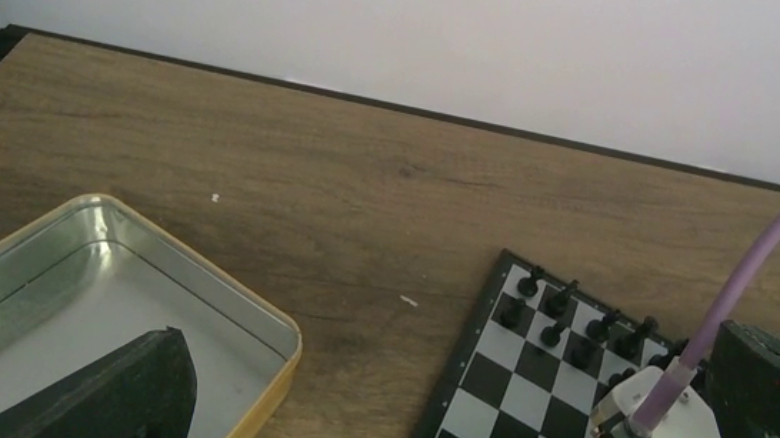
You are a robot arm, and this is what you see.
Question: sideways + vertical offset from gripper axis to the board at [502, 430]
Answer: right 3.6 cm, down 25.7 cm

Question: Left/right offset of the tray at [92, 277] with respect to the end effector?
Answer: left 25.0 cm

Question: Tell me the distance from the viewpoint to the tray at [92, 277].
Answer: 38.7 cm

